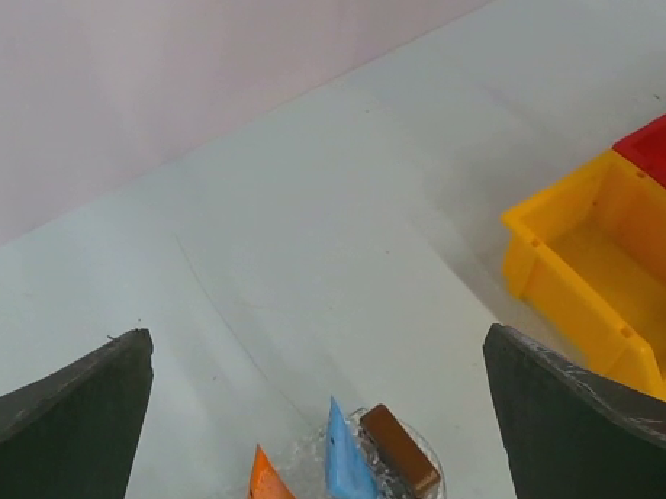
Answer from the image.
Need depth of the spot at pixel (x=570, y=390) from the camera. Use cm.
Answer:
10.5cm
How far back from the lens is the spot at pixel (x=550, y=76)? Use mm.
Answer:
639mm
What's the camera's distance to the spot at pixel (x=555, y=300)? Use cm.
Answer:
43.4cm
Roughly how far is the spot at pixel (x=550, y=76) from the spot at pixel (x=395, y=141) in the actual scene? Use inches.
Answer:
7.8in
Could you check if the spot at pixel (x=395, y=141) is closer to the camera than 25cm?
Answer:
no
